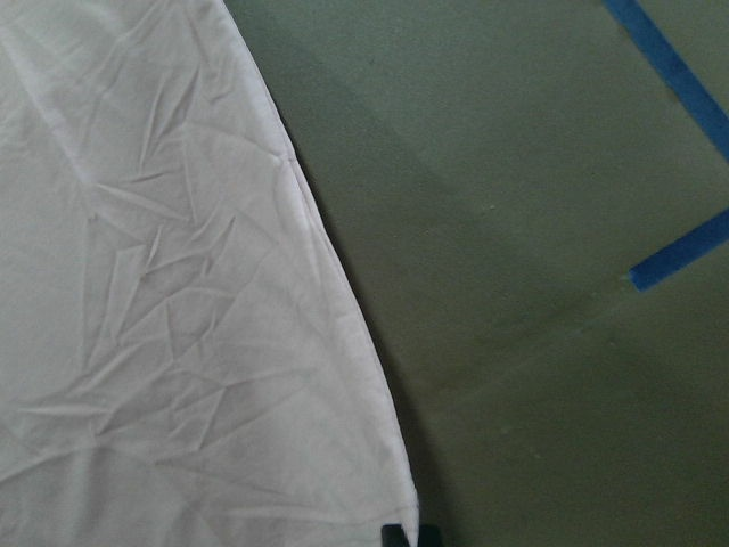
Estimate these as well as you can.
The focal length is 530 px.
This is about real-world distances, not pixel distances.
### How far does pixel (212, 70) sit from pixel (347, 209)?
9.8cm

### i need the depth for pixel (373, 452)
21.6cm

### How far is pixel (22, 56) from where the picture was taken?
28.2cm

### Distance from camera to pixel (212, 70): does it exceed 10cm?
Yes

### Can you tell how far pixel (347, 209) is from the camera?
23.8cm

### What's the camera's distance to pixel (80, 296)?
26.5cm

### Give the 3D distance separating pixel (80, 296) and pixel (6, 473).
9.8cm

